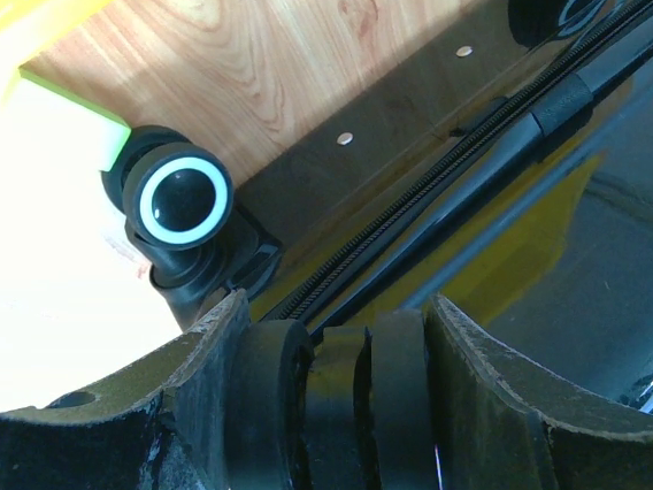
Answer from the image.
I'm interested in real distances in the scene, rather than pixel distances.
Point column 20, row 259 lies at a distance from point column 424, row 423 of about 0.252 m.
Depth-wise, of point column 20, row 259 and point column 506, row 449, the nearer is point column 506, row 449.
Straight-line distance, point column 506, row 449 to point column 166, row 43: 0.250 m.
The camera depth at point column 313, row 31 is 0.291 m.
Point column 263, row 155 appears at a camera distance of 0.316 m.
Along the camera's viewing axis, point column 424, row 423 is 0.106 m out.
Point column 313, row 31 lies at a distance from point column 263, row 155 of about 0.080 m.
Point column 271, row 119 appears at a camera distance of 0.306 m.
